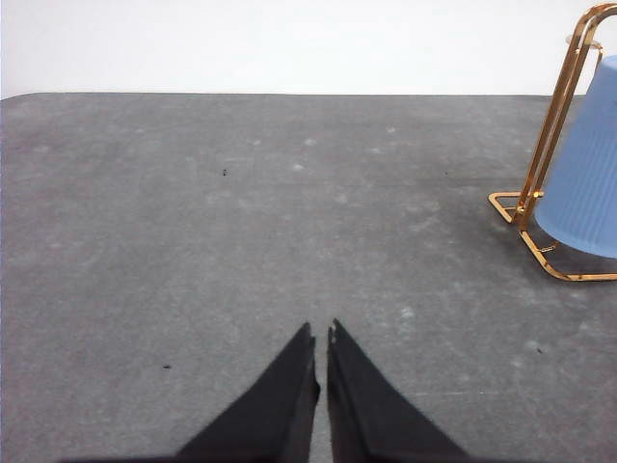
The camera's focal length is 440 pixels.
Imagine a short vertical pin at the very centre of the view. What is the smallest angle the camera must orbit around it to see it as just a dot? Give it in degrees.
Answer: About 56 deg
